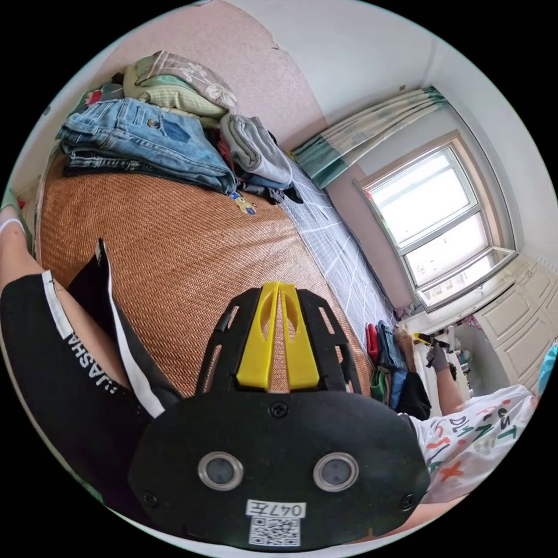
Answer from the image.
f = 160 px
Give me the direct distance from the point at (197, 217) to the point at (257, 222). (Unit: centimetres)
Close to 18.6 cm.
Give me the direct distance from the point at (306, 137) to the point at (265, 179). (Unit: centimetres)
Close to 167.2 cm.
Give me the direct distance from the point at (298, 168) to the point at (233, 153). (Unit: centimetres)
Close to 138.0 cm.
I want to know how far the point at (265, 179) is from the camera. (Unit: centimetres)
That's 46.5 cm.
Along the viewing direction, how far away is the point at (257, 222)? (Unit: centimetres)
About 42.9 cm.
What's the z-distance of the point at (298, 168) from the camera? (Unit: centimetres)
The point at (298, 168) sits about 144.5 cm away.
